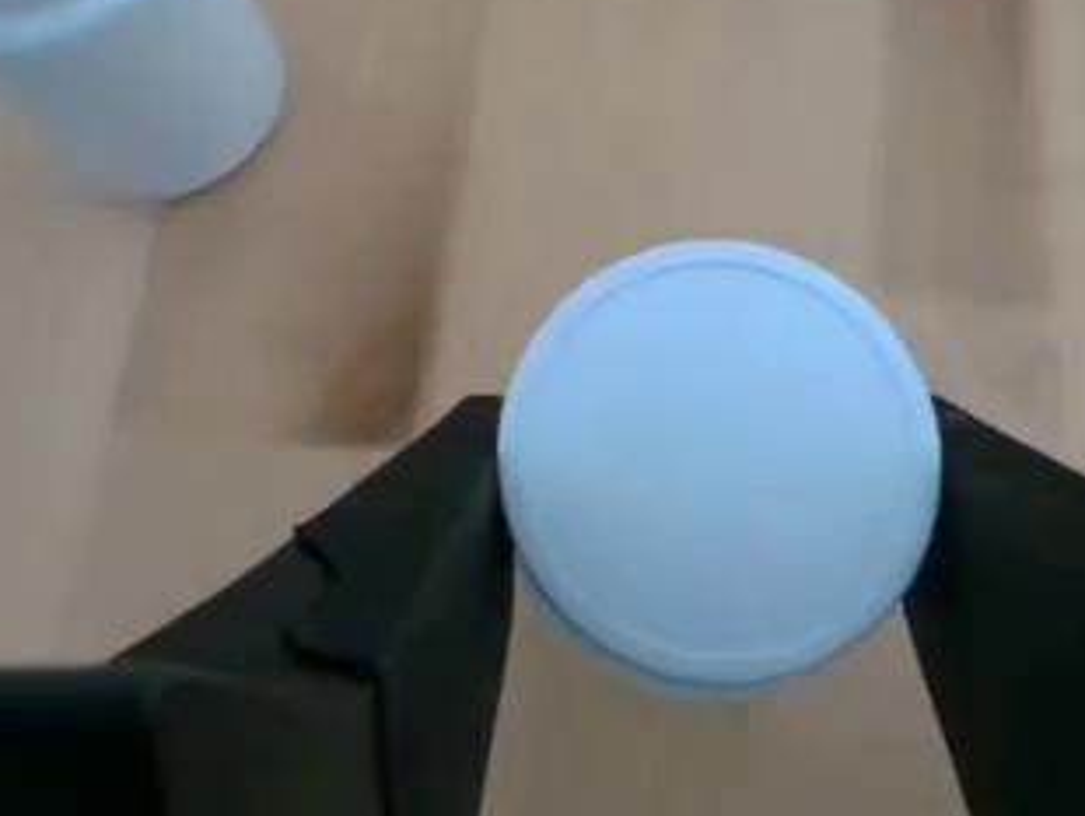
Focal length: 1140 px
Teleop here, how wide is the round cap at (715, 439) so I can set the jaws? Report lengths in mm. My estimate is 34 millimetres.
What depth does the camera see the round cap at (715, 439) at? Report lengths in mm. 89 millimetres.
